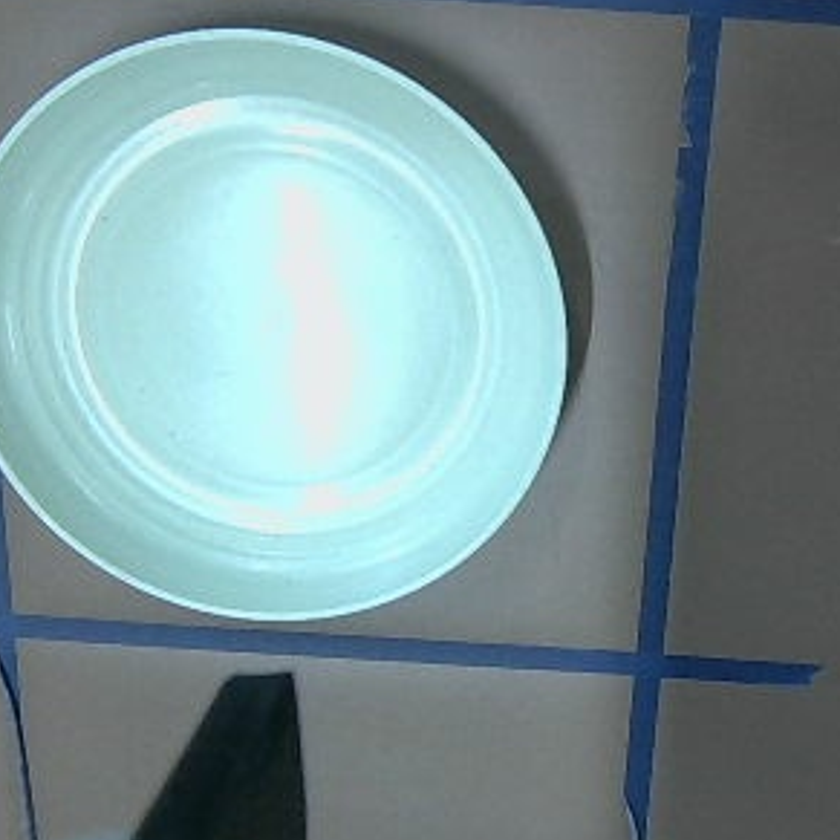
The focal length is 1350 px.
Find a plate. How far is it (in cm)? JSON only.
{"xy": [258, 304], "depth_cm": 44.4}
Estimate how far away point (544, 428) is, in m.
0.441
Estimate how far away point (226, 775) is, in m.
0.121
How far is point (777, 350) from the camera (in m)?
0.454
